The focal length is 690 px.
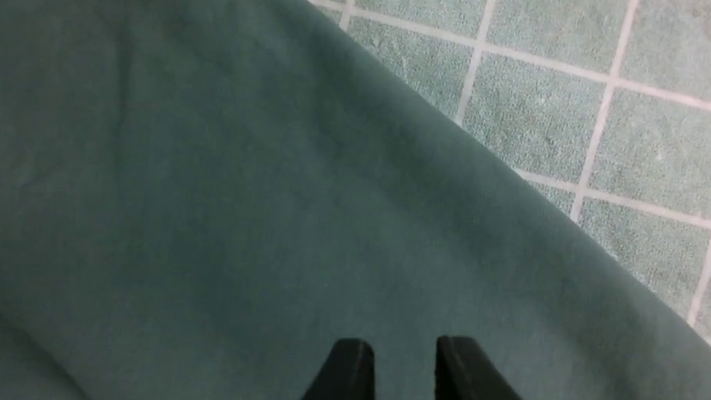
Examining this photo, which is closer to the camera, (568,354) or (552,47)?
(568,354)

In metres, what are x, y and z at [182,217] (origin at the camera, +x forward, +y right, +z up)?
(0.226, -0.056, -0.006)

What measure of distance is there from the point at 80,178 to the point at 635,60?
0.625ft

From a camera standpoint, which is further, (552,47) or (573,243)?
(552,47)

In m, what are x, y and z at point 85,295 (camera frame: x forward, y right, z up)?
(0.223, -0.085, -0.030)

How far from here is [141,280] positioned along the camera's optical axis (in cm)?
22.4

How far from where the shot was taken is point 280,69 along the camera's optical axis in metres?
0.23

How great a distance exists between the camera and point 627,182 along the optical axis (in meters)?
0.24

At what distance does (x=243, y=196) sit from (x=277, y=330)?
0.04m

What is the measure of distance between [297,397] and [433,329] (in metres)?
0.05

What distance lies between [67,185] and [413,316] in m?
0.12

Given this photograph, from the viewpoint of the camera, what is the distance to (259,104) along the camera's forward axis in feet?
0.75

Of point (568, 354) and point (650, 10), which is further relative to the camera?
point (650, 10)

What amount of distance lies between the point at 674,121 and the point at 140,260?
18.6cm

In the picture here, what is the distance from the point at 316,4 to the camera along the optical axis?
246mm

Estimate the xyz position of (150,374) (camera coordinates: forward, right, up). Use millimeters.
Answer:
(221, -64, -55)

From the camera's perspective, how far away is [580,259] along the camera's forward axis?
217 mm

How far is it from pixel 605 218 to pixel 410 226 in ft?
0.24

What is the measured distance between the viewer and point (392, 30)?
244 millimetres

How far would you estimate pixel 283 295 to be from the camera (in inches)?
8.74

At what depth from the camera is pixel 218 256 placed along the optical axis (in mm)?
224
